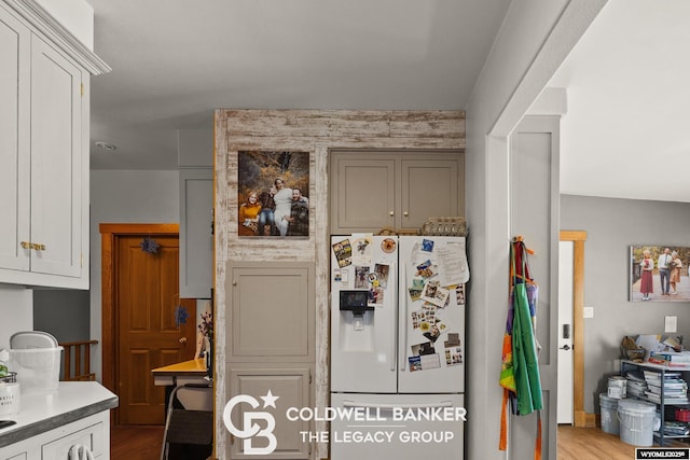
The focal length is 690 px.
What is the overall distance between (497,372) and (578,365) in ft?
12.7

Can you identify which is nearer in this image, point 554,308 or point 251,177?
point 554,308

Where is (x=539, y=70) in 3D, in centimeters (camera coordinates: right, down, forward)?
(79, -65, 281)

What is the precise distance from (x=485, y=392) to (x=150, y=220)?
4326 millimetres

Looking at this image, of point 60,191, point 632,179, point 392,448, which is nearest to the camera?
point 60,191

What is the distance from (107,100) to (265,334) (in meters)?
1.92

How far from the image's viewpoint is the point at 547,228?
399cm

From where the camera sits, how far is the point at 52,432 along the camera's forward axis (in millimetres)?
2379

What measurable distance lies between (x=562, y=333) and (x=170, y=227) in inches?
169

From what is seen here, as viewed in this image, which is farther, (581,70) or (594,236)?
(594,236)

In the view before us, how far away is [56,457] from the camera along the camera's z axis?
2418mm

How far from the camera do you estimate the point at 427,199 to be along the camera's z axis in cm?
493

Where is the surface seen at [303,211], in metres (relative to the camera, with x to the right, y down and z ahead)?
(-0.29, -0.13, 4.85)

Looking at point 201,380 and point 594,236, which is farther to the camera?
point 594,236

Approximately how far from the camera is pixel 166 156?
647cm

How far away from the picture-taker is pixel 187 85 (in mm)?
4289

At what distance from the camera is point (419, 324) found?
451cm

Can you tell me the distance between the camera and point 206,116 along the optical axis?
16.8 ft

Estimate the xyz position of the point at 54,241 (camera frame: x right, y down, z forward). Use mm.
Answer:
(-1147, 47, 2736)

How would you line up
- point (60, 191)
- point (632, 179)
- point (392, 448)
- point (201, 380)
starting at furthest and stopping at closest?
1. point (632, 179)
2. point (201, 380)
3. point (392, 448)
4. point (60, 191)

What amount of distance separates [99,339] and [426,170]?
405cm

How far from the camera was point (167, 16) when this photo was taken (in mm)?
3189

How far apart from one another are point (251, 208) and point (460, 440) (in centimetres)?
209
